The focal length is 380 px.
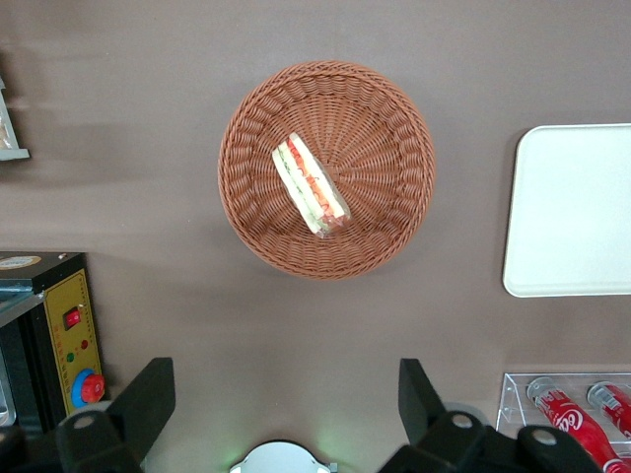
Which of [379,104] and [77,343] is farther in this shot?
[77,343]

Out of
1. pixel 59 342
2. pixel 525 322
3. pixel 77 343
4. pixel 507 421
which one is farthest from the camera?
pixel 507 421

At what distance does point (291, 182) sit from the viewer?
0.497m

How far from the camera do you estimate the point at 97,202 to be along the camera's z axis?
581mm

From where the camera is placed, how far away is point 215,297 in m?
0.624

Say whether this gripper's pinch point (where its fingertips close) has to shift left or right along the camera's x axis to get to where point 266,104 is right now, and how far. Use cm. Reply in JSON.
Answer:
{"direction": "left", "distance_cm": 5.6}

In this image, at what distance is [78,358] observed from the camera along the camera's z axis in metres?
0.582

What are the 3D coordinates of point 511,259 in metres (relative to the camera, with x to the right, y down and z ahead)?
(0.305, 0.029, 0.602)

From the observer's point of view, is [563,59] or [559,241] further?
[559,241]

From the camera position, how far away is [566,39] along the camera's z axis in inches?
20.40

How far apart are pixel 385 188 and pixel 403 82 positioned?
15.0cm

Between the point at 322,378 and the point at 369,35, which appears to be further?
the point at 322,378

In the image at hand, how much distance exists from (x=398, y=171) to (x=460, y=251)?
0.166 meters

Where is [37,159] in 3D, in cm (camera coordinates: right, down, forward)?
(-41.5, -12.2, 56.3)

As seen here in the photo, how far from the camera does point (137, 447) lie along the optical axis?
0.118 meters

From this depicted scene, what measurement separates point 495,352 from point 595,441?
0.171 m

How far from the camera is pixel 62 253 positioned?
591mm

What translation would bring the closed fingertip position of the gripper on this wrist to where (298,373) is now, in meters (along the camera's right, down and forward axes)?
(-0.023, 0.178, 0.501)

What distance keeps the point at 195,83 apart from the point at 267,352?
0.436 metres

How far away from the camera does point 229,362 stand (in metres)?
0.658

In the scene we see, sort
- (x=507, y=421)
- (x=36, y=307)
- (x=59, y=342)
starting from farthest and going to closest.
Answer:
(x=507, y=421) > (x=59, y=342) > (x=36, y=307)

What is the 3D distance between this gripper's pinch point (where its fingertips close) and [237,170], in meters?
0.410

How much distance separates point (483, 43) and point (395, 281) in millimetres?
363

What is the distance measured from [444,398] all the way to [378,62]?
566 mm

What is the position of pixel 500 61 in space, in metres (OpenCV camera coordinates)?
(0.252, -0.249, 0.525)

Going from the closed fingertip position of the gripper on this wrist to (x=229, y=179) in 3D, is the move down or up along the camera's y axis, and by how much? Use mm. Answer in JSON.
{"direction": "up", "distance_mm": 136}

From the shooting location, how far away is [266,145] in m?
0.547
